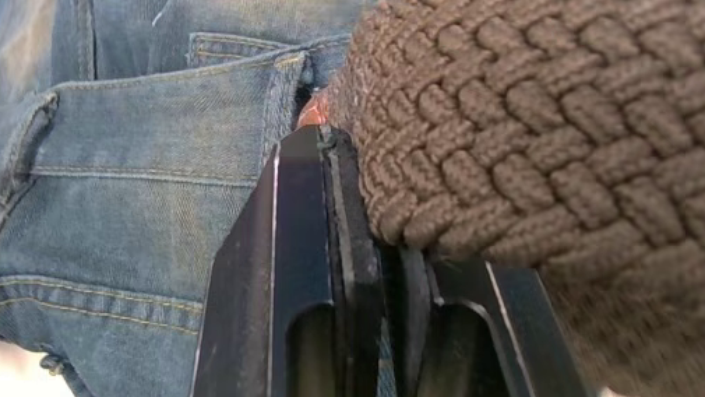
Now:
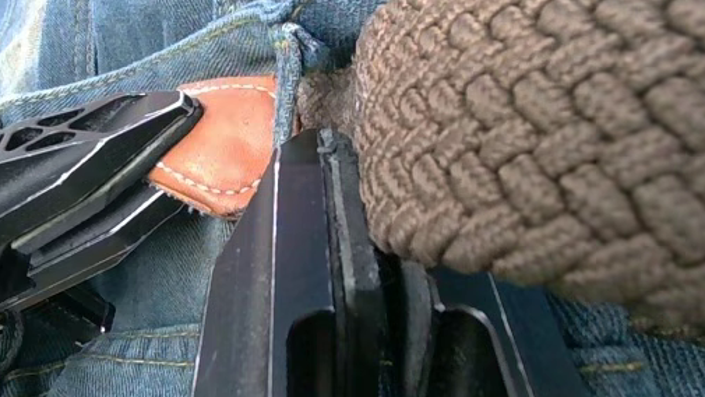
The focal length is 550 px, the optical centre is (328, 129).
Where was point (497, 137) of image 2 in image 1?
moved
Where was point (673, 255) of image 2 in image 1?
on the gripper
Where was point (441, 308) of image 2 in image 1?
on the gripper
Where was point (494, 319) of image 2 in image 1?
on the gripper
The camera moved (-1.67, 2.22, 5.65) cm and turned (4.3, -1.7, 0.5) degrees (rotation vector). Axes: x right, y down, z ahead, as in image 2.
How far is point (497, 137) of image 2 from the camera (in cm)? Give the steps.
Match in image 1: it moved, so can't triangulate
Depth ≈ 5.4 cm
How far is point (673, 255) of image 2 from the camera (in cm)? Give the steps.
Match in image 1: it moves with the camera, so can't triangulate
Depth ≈ 4.8 cm
